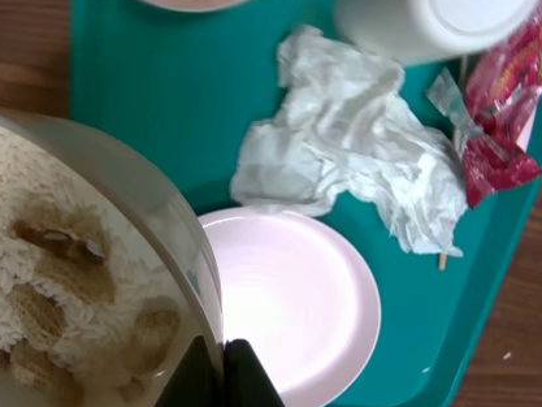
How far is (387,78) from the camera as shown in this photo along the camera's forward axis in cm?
23.0

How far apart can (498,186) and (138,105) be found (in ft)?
0.737

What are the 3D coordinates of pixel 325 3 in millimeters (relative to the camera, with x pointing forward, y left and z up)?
(254, -31, 118)

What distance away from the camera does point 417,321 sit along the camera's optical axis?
0.342 meters

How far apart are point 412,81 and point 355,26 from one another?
62 mm

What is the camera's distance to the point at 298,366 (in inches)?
13.32

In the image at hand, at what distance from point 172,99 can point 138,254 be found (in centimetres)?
17.3

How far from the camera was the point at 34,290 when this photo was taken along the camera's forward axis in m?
0.107

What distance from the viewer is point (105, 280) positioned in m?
0.110

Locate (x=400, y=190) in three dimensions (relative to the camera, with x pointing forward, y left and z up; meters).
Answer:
(0.274, -0.080, 0.008)

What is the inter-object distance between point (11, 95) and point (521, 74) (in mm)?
305

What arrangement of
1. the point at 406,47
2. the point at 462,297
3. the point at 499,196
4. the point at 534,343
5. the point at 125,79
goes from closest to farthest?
the point at 406,47 → the point at 125,79 → the point at 499,196 → the point at 462,297 → the point at 534,343

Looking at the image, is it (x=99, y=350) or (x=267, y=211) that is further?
(x=267, y=211)

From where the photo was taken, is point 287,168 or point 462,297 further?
point 462,297

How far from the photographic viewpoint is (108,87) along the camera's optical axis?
25.2 cm

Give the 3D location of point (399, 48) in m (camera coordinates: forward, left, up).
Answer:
(0.215, -0.062, 0.075)

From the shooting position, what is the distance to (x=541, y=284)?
0.345 meters

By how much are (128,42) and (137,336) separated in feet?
0.636

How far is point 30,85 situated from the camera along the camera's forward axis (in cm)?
24.8

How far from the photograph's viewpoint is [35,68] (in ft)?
0.805

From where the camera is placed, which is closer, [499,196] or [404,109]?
[404,109]

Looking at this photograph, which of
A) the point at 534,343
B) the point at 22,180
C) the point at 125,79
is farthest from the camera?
the point at 534,343

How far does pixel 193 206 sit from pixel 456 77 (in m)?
0.183
